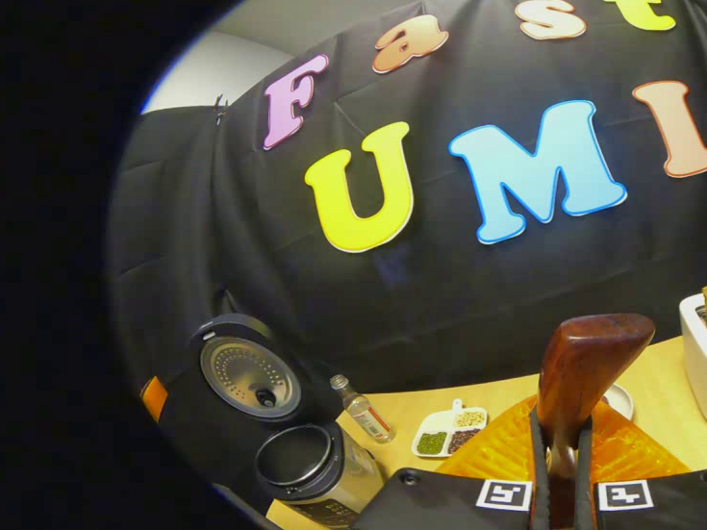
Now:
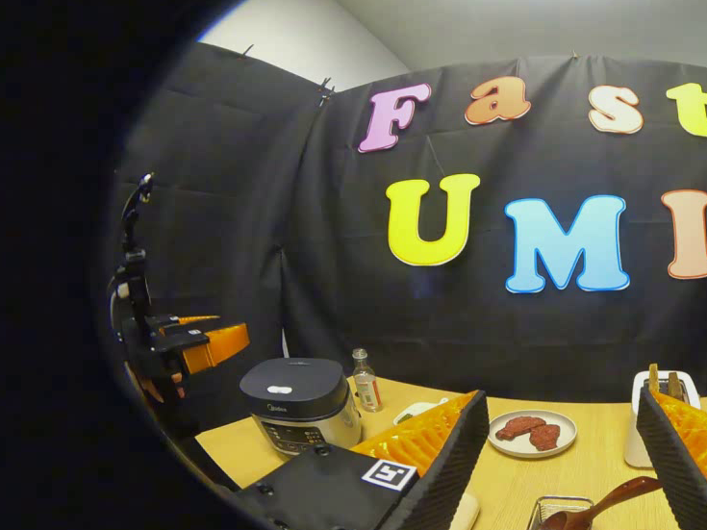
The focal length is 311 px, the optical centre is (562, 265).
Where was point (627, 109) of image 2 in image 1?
[563, 16]
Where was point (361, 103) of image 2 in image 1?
[256, 101]
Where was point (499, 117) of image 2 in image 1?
[414, 56]
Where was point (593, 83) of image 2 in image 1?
[516, 0]
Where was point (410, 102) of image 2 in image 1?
[307, 78]
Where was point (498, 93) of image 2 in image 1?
[407, 35]
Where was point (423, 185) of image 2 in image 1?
[344, 155]
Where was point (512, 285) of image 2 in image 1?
[485, 235]
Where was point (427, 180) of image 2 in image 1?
[347, 148]
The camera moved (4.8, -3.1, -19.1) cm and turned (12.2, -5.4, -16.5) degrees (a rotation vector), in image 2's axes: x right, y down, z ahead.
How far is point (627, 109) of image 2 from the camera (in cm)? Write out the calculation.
Match in image 1: (563, 16)
Lens distortion: too large to triangulate
Depth by eye ≈ 99.7 cm
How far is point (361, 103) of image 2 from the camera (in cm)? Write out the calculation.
Match in image 1: (256, 101)
Lens distortion: too large to triangulate
Depth by eye ≈ 98.0 cm
